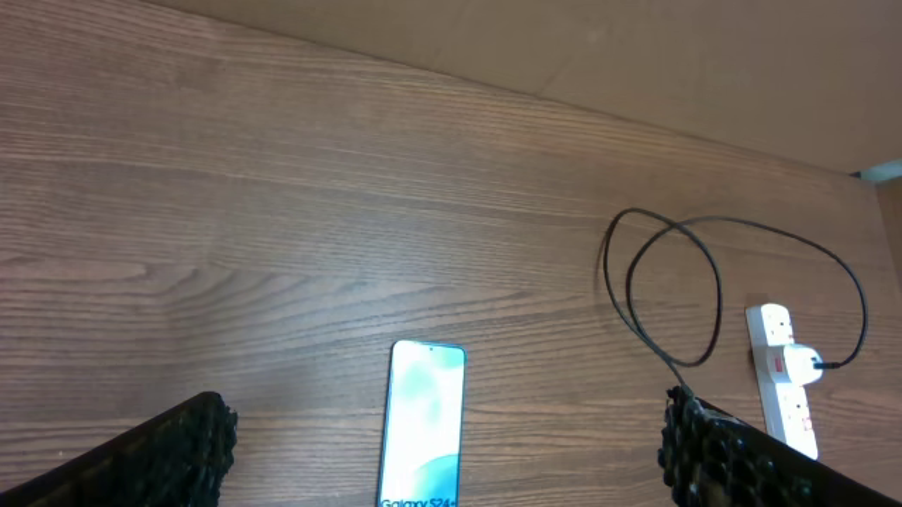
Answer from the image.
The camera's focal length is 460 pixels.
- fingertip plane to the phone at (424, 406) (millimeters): 257
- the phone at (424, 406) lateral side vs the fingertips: left
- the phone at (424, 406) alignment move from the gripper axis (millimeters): left 26; down 250
